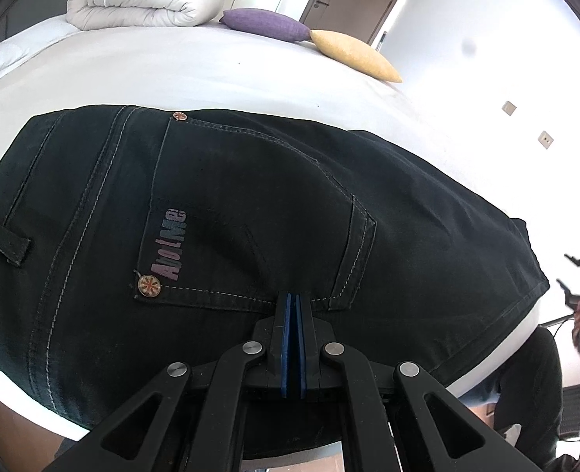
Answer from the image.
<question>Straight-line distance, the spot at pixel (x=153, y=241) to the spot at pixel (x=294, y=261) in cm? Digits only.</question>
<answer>8.8</answer>
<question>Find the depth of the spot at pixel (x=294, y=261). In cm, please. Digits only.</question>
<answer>15.2</answer>
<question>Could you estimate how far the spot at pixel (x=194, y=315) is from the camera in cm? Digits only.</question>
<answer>11.4</answer>
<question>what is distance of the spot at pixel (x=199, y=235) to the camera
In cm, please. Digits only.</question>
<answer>14.1</answer>
